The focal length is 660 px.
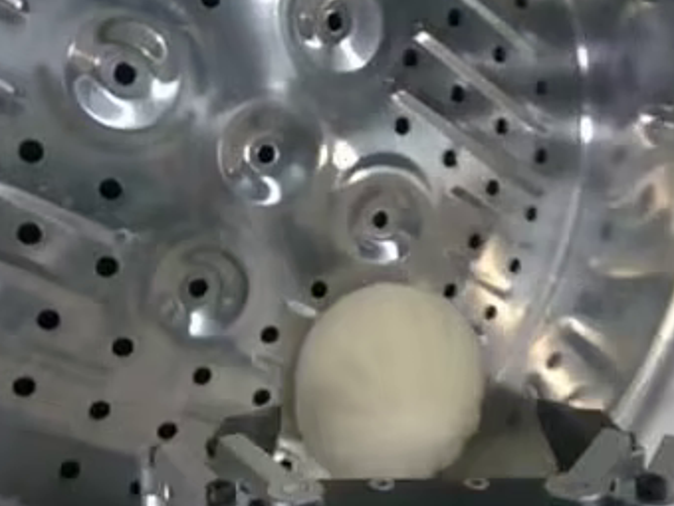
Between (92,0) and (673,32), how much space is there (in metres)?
0.192

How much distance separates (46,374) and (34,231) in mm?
47

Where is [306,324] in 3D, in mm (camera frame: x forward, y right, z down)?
(248, -11, 27)

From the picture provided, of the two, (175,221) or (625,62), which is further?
(625,62)

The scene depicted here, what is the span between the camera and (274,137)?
230mm

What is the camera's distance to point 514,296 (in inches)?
10.87

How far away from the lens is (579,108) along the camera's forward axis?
27.0cm

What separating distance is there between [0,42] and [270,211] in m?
0.095

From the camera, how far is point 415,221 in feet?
0.842

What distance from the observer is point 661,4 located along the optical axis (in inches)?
8.79

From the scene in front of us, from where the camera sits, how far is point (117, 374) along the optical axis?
22.8 centimetres

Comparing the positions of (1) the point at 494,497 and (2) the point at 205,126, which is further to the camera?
(2) the point at 205,126

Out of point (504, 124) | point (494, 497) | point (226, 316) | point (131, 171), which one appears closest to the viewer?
point (494, 497)

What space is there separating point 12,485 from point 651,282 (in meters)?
0.234

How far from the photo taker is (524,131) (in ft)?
0.880

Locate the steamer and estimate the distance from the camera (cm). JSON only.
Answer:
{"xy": [40, 189], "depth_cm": 20.8}

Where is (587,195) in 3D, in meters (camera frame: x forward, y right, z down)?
(0.269, 0.106, -0.024)

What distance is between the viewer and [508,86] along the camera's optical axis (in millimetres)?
262
